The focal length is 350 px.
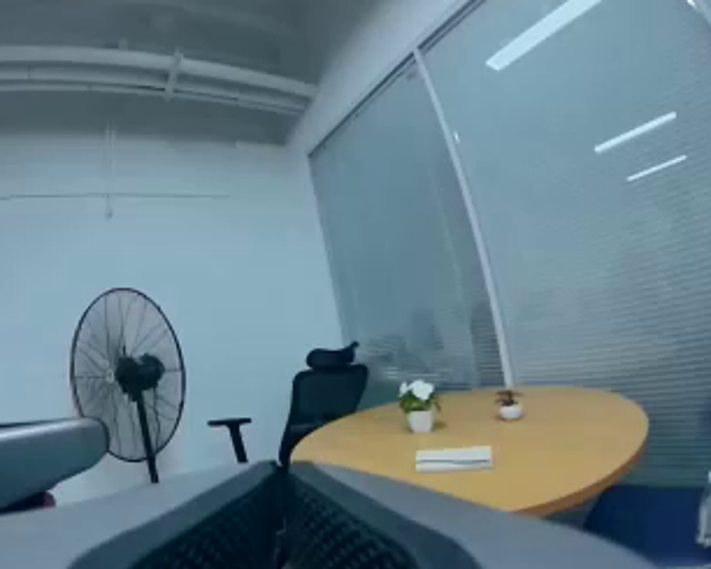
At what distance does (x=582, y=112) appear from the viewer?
112.4cm

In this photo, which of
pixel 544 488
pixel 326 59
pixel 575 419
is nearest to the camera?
pixel 544 488

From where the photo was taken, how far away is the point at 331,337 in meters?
2.369

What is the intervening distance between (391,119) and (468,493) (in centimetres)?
178.7

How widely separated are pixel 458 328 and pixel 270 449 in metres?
1.313

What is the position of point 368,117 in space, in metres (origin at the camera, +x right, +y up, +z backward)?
(0.095, 0.981, -1.974)

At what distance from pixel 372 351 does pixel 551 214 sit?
4.059ft

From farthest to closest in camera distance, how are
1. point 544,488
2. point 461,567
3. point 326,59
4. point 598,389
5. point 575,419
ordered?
1. point 326,59
2. point 598,389
3. point 575,419
4. point 544,488
5. point 461,567

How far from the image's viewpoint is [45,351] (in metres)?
1.422

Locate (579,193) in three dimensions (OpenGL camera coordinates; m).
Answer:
(0.811, 0.321, -1.177)

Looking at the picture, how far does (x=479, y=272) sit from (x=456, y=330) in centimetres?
29.4

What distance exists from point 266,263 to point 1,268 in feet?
5.382

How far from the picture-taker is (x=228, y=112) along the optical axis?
2.467 metres

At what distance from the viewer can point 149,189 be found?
1.976 m

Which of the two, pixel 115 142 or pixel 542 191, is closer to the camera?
pixel 542 191

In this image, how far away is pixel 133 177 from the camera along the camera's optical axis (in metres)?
1.931

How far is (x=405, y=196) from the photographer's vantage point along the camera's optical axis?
1.817 m

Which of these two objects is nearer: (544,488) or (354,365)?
(544,488)

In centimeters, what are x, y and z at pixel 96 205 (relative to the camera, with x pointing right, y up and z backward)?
(-155.9, 50.0, -175.6)

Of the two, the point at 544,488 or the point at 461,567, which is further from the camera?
the point at 544,488

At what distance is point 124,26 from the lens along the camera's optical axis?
189.5 cm

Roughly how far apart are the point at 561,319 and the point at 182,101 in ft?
8.994

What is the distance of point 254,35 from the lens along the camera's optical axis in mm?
2411
